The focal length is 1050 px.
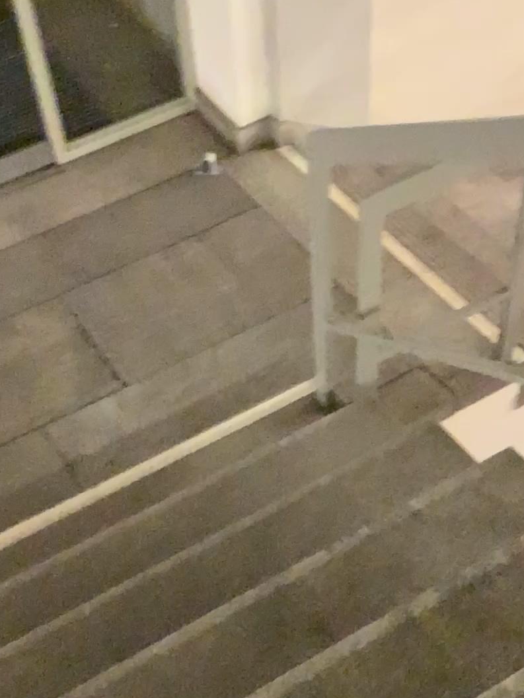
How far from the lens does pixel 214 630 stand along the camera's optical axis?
89.3 inches

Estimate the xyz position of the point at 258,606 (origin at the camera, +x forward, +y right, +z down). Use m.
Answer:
(2.31, -0.01, 0.57)

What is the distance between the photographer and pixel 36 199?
14.3ft

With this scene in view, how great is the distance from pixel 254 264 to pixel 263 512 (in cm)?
149

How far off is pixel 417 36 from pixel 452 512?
8.96 feet

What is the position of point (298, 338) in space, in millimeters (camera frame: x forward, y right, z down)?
(3700, 127, -34)

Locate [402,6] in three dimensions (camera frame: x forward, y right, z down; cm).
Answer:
(444, 57, -138)

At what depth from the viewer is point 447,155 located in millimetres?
2081

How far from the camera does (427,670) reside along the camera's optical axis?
1895 millimetres

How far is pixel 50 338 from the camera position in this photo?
3791 millimetres

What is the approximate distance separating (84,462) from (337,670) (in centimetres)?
157

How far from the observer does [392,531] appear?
7.95 ft

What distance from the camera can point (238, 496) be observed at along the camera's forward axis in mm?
2822

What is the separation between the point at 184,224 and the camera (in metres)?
4.20

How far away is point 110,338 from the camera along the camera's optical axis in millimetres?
3767

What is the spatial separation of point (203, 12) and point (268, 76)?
1.13ft
